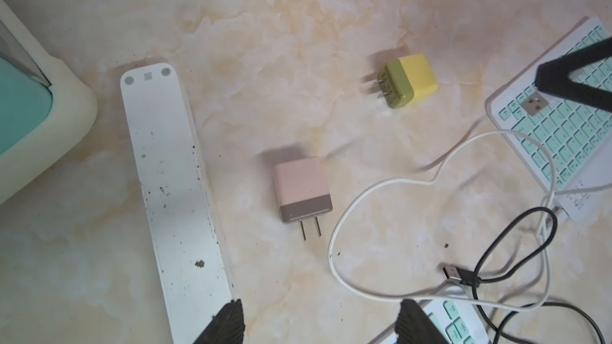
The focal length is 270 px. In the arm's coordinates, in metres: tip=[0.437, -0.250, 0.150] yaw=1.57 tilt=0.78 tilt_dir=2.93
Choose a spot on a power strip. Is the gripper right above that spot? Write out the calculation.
Power strip: pixel (175, 181)
Going straight down, the gripper lands at: (284, 279)
Gap right in the picture ≈ -0.081 m
Gap up in the picture ≈ 0.066 m
Picture right, in the arm's axes = (cos(yaw), sin(yaw)) = (cos(1.57), sin(1.57)) = (0.001, 1.000)
Picture up, in the arm's axes = (-sin(yaw), cos(yaw)) = (-1.000, 0.001)
Move = gap right · picture right + gap up · picture up = -0.081 · (0.001, 1.000) + 0.066 · (-1.000, 0.001) = (-0.066, -0.081) m
Goal = tip + move = (0.437, -0.250) + (-0.066, -0.081) = (0.371, -0.331) m
Distance to move = √((-0.066)² + (-0.081)²) = 0.104 m
Lined up (within 0.02 m)? 0.104 ≥ 0.02, so no
